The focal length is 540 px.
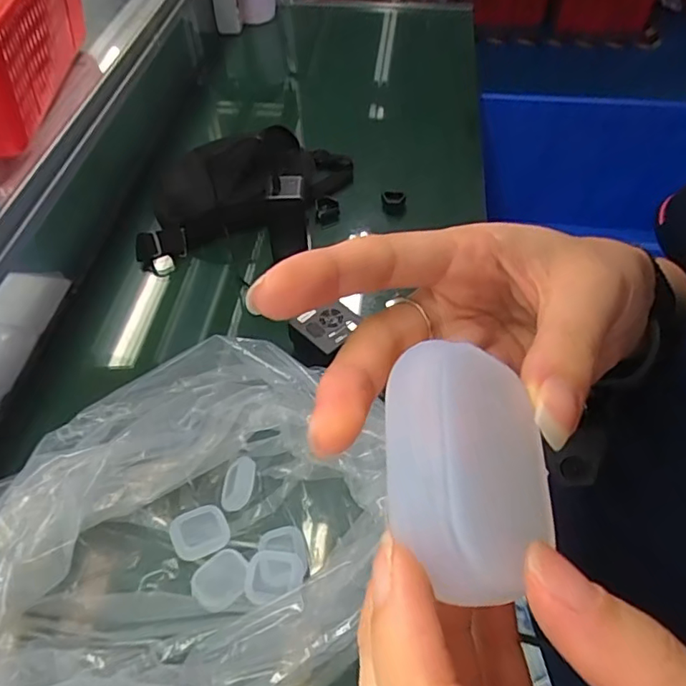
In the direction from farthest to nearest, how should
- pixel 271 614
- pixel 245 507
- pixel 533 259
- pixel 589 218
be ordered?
pixel 589 218
pixel 245 507
pixel 271 614
pixel 533 259

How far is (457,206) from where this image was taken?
105.0cm

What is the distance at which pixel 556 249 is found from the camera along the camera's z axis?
0.17 m

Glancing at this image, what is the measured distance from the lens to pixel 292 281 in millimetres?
131

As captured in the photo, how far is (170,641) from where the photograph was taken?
0.47 metres

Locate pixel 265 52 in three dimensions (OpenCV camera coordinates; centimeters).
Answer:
(-19.5, -72.9, 135.6)

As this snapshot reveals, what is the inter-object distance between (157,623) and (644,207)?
1.32 metres

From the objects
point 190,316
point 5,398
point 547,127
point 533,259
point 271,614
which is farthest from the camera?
point 547,127

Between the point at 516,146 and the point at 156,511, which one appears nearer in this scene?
the point at 156,511

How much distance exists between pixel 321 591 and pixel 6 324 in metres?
0.57

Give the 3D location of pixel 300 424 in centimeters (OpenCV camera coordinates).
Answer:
(-4.5, 8.6, 56.9)

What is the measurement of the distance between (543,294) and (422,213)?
34.64 inches

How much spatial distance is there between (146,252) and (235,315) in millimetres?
320

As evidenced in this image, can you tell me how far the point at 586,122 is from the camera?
1204mm

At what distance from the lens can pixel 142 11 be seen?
2.193 feet

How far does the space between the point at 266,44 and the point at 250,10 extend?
0.345 feet

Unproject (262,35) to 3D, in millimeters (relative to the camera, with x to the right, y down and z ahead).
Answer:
(-196, -749, 1315)

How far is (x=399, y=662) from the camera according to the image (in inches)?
3.35

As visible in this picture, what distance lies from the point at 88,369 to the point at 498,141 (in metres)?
0.99

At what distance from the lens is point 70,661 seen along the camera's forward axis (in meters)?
0.44

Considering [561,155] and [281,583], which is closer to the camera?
[281,583]

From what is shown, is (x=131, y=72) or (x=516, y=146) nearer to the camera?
(x=131, y=72)

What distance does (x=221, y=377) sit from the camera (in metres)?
0.58
